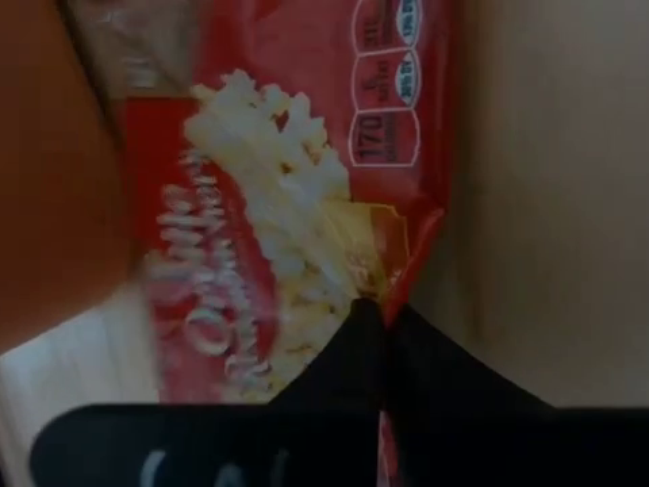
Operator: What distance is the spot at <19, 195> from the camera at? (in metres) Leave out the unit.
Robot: 0.132
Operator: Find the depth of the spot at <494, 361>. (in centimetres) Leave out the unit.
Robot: 10.3
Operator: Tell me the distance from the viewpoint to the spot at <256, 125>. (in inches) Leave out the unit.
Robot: 4.8
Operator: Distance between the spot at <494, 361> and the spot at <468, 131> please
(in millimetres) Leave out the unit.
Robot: 55
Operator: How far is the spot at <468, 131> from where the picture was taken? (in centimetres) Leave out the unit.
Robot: 9.5
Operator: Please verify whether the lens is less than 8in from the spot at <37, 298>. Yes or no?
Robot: yes
